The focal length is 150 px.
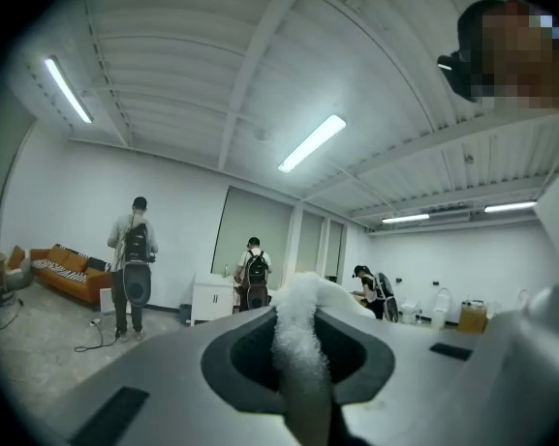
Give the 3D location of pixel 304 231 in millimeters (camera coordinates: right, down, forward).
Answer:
(639, 220, 3661)

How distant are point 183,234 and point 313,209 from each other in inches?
118.07

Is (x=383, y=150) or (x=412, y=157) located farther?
(x=383, y=150)

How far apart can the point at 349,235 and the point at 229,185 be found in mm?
3600

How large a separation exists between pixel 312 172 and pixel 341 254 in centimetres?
269.0

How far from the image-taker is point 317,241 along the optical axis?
3.812 m

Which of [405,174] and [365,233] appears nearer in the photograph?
[405,174]

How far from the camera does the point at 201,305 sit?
75.69 inches

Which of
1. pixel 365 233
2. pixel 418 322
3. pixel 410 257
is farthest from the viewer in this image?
pixel 365 233

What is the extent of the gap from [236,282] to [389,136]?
3037mm

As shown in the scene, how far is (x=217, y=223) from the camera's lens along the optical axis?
2.784m

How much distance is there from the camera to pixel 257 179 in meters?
2.975

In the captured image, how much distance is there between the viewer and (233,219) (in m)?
3.006

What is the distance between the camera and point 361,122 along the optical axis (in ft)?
4.448

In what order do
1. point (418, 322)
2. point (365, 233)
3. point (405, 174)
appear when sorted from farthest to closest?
point (365, 233), point (418, 322), point (405, 174)

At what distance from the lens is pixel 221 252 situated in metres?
2.779

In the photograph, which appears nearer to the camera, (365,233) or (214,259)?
(214,259)

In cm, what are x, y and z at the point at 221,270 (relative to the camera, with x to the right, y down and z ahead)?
(-115.7, 92.1, 271.8)

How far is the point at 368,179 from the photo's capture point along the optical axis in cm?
233.9

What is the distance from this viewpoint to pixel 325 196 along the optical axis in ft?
11.321

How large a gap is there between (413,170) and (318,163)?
159.6cm

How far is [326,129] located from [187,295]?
325.6 cm

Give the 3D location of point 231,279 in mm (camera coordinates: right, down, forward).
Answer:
(-894, 1011, 2502)
